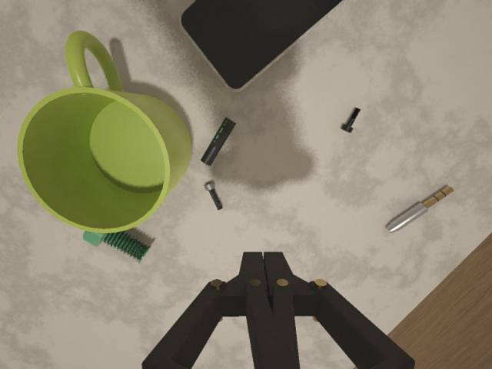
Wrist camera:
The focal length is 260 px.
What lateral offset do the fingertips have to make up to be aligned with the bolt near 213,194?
Maybe 3.7 cm to the left.
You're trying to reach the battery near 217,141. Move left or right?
It's left for the battery near 217,141.
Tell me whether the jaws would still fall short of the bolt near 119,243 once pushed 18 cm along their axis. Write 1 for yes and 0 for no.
0
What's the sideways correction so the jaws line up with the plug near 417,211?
Around 15.6 cm to the right.
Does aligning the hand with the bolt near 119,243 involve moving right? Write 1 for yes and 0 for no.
0
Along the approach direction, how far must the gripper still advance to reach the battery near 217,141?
It's 10.8 cm.
